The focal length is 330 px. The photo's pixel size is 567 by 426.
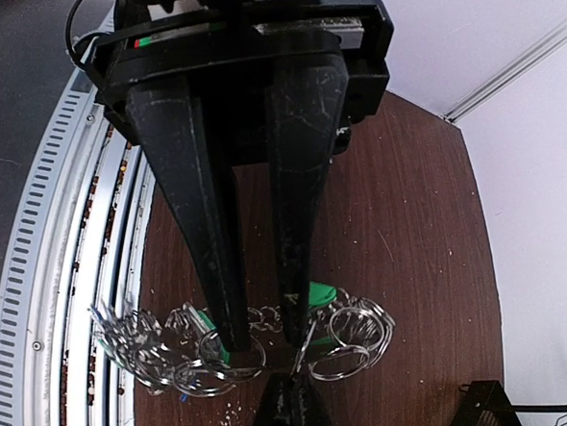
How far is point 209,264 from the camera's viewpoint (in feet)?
0.27

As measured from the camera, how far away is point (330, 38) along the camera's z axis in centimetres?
8.6

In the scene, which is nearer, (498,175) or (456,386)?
(456,386)

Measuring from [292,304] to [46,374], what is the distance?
1.033 ft

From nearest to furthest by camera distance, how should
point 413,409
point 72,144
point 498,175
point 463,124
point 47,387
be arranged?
point 47,387, point 72,144, point 413,409, point 498,175, point 463,124

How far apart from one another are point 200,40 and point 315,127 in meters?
0.04

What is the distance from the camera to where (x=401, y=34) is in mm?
596

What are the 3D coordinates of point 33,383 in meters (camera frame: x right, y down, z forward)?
(-0.252, 0.171, 0.229)

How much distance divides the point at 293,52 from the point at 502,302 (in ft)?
2.45

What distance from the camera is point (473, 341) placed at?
0.52 metres

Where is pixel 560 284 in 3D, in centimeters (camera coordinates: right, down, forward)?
(55.5, 14.3, 47.9)

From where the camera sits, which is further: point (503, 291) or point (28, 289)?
point (503, 291)

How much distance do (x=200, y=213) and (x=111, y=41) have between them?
0.07 meters

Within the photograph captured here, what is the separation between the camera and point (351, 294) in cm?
43.5

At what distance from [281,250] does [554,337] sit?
27.68 inches

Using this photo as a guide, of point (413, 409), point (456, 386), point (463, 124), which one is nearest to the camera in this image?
point (413, 409)

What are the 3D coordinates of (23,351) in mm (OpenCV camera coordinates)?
(-263, 140, 236)

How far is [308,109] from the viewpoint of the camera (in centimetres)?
8.1

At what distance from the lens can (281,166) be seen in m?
0.08

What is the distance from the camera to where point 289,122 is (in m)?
0.08

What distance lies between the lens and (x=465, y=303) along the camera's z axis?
0.54m

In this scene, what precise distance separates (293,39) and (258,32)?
1.1cm

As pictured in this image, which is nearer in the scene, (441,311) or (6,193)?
(6,193)
